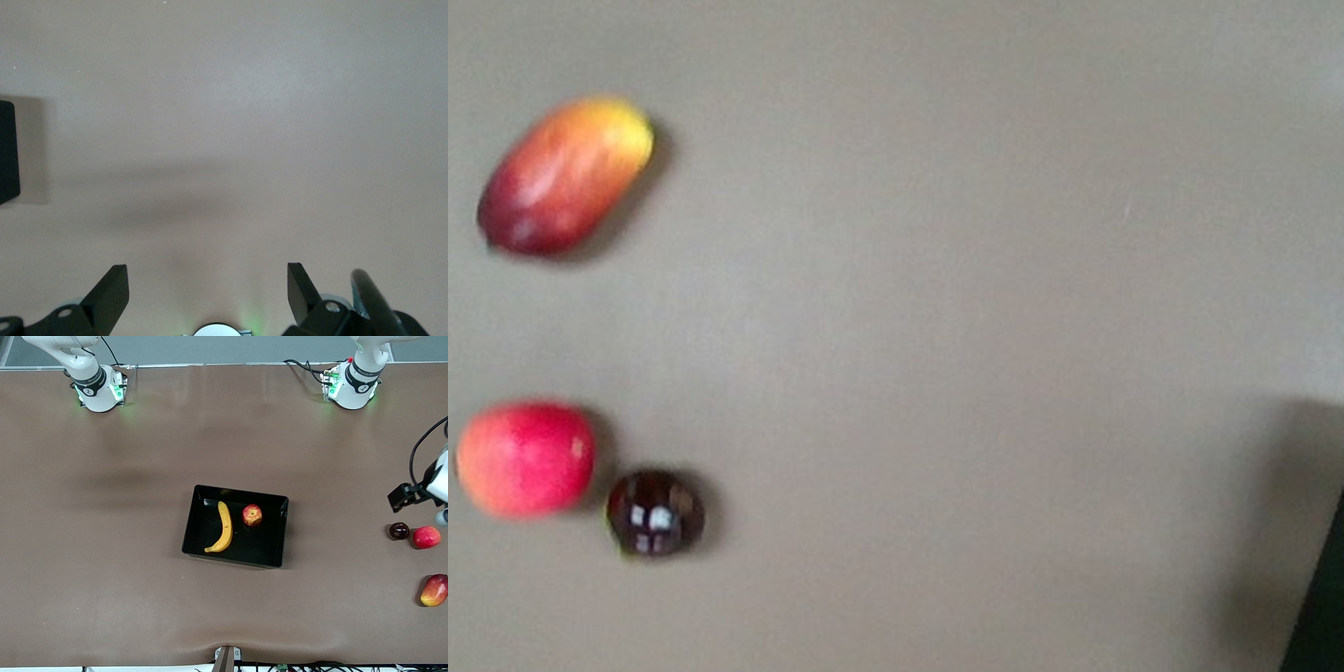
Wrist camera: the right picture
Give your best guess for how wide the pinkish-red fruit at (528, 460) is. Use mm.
80
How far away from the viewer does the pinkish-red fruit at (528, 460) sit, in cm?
52.0
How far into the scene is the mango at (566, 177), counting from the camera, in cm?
51.5
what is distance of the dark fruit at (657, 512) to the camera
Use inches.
21.0
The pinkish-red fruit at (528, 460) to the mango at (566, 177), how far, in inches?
6.7
